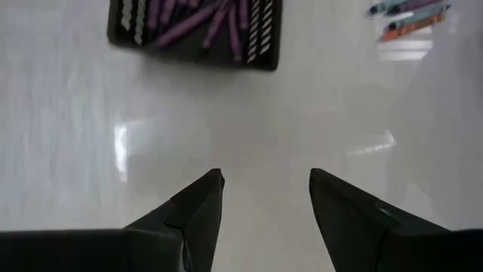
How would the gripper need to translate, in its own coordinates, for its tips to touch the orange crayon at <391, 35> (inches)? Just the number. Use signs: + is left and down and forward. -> [-6.0, -2.8, 7.6]
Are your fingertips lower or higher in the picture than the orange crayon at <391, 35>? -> lower
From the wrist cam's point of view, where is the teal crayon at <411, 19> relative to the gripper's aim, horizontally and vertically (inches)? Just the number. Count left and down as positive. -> [-6.9, -3.5]
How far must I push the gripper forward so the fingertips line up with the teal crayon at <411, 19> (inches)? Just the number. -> 7.9
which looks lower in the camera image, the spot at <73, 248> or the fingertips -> the spot at <73, 248>
